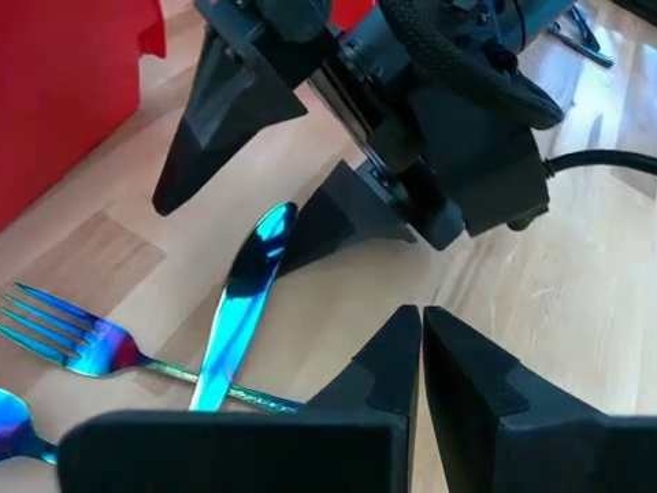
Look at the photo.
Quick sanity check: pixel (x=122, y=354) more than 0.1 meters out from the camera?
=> Yes
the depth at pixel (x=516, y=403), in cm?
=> 5.8
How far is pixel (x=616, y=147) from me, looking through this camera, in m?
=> 0.376
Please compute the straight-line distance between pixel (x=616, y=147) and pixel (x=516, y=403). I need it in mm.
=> 410
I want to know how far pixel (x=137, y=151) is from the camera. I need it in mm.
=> 263
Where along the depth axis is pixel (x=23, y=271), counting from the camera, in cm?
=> 21.3
